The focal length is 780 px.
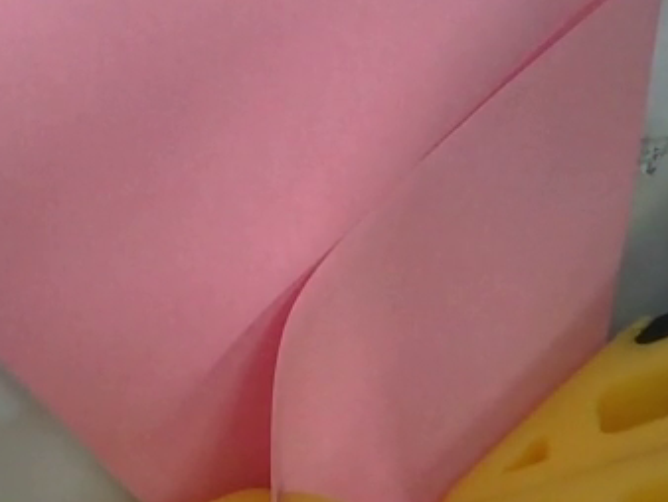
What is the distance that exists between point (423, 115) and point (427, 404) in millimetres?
35

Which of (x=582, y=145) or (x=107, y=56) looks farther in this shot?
(x=582, y=145)

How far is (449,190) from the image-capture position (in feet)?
0.32

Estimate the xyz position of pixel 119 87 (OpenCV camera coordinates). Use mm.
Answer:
(-22, -17, 79)

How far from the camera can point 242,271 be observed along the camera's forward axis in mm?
87

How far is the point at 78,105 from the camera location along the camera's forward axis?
0.08m

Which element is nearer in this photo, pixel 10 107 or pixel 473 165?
pixel 10 107

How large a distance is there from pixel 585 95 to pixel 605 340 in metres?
0.03

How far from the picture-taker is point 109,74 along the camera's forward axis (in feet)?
0.26

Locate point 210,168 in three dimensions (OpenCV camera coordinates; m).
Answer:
(-0.014, -0.009, 0.084)

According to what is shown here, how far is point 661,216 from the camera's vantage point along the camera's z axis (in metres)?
0.12

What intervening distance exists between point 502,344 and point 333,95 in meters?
0.04

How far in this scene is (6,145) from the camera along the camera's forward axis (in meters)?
0.08

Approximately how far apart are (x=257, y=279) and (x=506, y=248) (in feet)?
0.11

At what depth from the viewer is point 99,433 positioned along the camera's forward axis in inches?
3.29

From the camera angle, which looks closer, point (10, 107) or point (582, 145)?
point (10, 107)

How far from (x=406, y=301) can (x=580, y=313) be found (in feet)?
0.09

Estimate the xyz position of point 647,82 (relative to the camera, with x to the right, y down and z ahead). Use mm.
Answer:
(43, -23, 110)

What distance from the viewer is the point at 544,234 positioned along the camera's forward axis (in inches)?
4.09

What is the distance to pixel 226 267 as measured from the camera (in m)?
0.09

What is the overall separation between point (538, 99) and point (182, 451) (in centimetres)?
6.2
